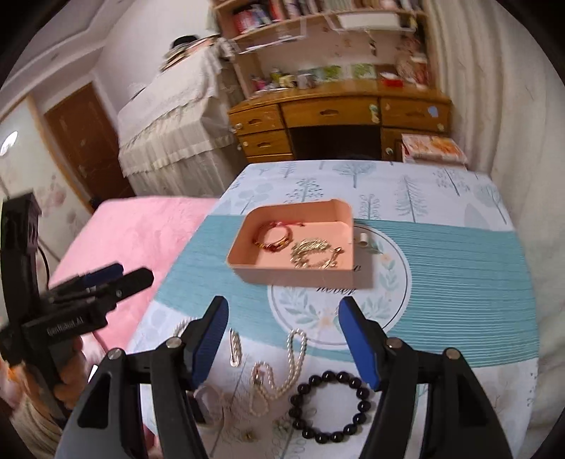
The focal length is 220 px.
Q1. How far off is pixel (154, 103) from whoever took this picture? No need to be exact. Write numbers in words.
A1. forty-eight inches

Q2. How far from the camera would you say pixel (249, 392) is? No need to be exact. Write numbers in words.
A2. nine inches

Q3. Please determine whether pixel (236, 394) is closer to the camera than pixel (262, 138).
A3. yes

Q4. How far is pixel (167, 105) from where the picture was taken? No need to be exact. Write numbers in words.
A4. forty-six inches

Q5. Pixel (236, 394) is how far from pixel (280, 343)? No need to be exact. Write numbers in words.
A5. four inches

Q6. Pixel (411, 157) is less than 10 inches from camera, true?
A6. no

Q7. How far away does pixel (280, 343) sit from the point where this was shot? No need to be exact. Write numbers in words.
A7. ten inches

